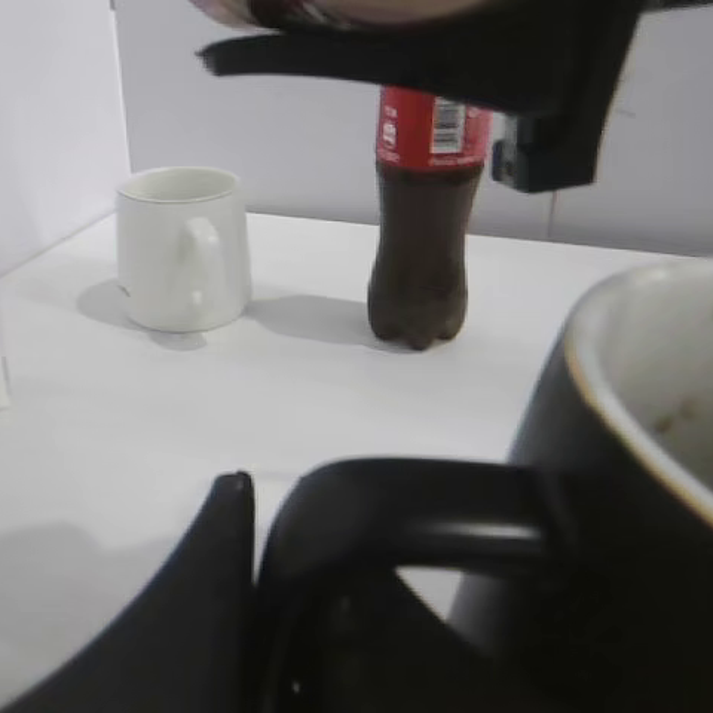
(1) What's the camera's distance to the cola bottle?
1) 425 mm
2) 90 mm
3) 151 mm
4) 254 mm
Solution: 1) 425 mm
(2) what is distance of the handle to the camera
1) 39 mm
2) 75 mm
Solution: 2) 75 mm
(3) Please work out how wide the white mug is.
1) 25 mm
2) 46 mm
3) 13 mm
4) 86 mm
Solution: 4) 86 mm
